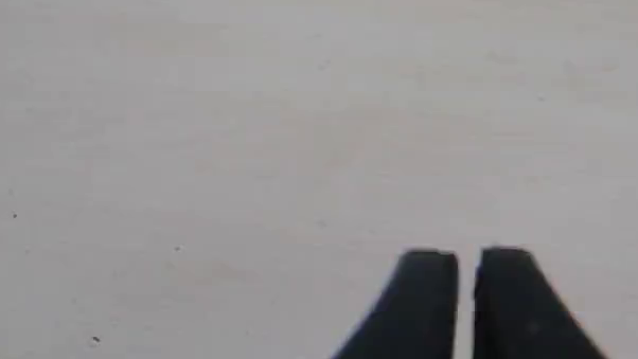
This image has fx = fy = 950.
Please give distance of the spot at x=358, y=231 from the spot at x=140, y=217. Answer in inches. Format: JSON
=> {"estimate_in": 3.2}
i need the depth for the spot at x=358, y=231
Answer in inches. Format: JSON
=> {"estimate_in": 14.4}
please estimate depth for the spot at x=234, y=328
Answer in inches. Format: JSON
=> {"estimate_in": 12.9}
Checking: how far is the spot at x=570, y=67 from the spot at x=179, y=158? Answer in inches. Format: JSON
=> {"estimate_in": 7.9}
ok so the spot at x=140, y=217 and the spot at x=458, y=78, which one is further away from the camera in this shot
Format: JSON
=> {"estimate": "spot at x=458, y=78"}
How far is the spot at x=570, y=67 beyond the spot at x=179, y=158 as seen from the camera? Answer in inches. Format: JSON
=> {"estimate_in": 2.9}
